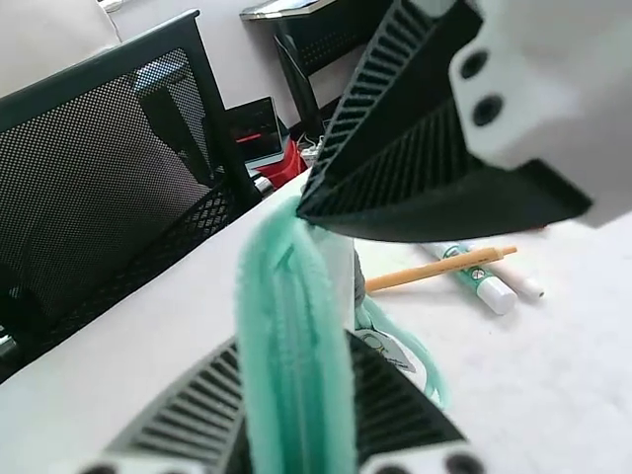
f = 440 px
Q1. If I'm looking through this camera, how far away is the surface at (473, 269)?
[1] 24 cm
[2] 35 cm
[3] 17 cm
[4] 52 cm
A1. 2

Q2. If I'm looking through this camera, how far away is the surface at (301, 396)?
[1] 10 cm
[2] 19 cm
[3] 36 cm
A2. 1

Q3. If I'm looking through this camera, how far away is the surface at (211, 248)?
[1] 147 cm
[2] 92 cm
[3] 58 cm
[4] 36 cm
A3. 3

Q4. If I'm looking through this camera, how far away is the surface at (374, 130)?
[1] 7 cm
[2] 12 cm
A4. 2

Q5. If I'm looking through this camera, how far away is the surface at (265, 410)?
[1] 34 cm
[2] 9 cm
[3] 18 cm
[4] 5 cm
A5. 2

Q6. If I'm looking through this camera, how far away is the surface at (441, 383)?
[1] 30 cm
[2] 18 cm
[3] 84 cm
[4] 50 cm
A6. 1

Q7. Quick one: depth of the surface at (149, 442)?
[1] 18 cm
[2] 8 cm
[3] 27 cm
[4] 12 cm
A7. 2

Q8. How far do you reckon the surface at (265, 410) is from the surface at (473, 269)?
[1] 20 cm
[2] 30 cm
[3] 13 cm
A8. 2

